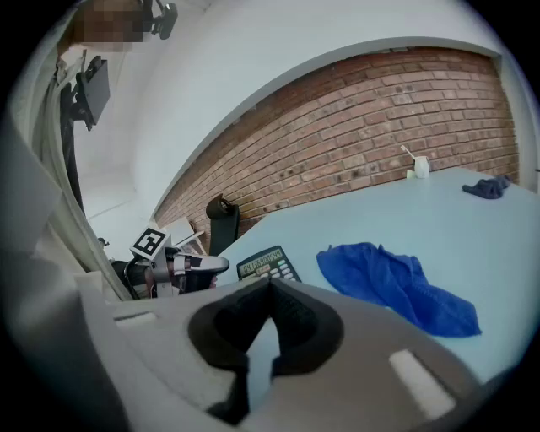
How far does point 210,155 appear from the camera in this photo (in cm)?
98.1

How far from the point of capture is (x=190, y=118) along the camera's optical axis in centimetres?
75.0

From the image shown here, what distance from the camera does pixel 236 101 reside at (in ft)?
1.863

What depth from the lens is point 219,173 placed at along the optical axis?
3.296 ft

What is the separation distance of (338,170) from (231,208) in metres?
0.713

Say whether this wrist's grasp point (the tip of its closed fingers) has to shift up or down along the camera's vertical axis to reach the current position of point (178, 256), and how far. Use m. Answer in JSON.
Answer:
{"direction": "down", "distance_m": 0.023}

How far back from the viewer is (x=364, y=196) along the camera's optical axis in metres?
0.495

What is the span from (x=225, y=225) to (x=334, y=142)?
88.1 centimetres

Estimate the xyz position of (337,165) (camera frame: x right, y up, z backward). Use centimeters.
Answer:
(35.5, 26.3, -61.0)

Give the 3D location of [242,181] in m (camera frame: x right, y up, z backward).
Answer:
(-0.207, 0.250, -0.931)

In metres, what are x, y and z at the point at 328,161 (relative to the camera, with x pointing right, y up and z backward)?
(0.313, 0.288, -0.622)

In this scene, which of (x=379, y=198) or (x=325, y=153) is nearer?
(x=379, y=198)

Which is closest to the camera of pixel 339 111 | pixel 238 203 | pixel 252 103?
pixel 339 111

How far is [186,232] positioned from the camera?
1446 mm

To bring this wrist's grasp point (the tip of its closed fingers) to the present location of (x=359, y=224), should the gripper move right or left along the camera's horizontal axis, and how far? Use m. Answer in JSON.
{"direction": "right", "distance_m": 0.273}

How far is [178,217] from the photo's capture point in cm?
174.4

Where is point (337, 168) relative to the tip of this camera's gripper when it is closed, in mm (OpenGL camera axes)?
(367, 303, -507)

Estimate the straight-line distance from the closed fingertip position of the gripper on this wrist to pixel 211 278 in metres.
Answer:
0.177

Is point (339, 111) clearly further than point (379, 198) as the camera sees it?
Yes

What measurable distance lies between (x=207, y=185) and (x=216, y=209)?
38.2cm

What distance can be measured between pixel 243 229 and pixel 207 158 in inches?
28.28

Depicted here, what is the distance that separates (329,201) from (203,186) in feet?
3.703

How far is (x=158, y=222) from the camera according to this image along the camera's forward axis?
8.140ft

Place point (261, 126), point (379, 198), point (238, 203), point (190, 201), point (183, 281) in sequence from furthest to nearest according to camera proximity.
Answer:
point (190, 201), point (238, 203), point (261, 126), point (379, 198), point (183, 281)

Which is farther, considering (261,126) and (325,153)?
(261,126)

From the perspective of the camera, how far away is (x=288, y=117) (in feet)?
2.034

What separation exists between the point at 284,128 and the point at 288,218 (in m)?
0.519
